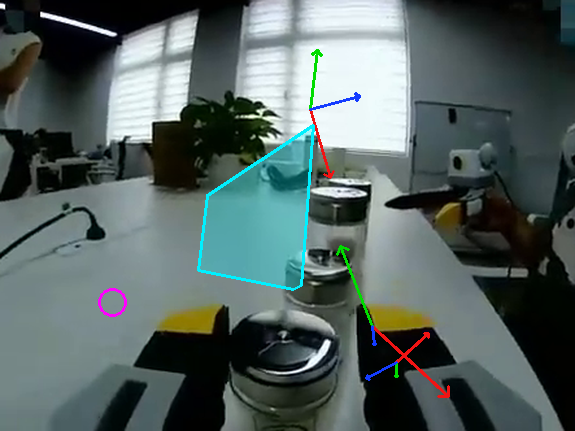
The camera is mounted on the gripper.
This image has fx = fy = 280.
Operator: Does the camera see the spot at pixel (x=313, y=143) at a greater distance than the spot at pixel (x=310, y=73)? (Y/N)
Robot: N
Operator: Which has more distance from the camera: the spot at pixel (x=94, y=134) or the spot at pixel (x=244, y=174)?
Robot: I think the spot at pixel (x=94, y=134).
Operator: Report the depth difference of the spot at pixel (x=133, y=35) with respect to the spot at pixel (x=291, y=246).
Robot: Around 2.60 metres deeper.
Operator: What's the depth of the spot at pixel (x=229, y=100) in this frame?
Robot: Close to 0.98 metres.
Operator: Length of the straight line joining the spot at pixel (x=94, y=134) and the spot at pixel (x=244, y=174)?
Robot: Approximately 4.17 metres.
